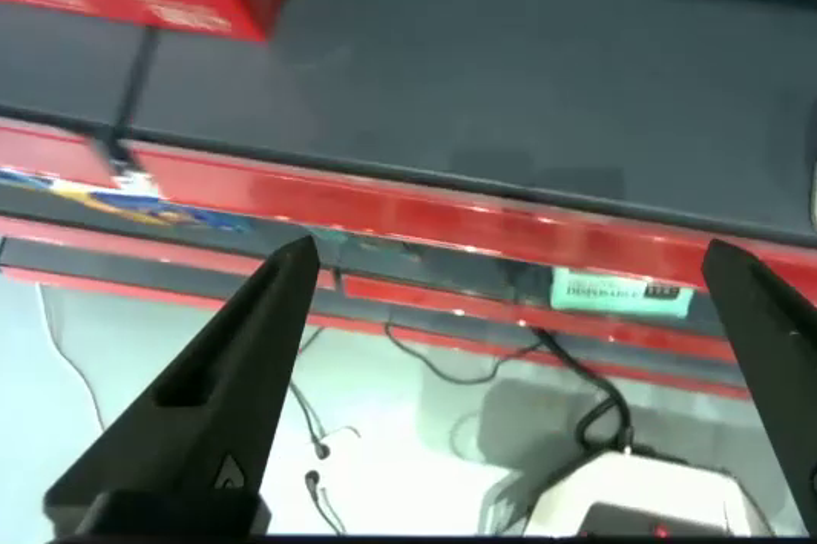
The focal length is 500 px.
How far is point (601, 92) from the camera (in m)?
0.270
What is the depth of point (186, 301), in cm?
100.3
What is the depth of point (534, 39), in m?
0.277
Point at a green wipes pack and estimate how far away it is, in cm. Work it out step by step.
Location: (584, 291)
Opposite edges: (551, 288), (691, 298)
Span in pixels = √((691 − 551)² + (298 − 288)²) = 140 px
Actual span ≈ 17.9 cm
Distance from the camera = focal length × actual span / span in pixels = 500 × 17.9 / 140 = 63.9 cm
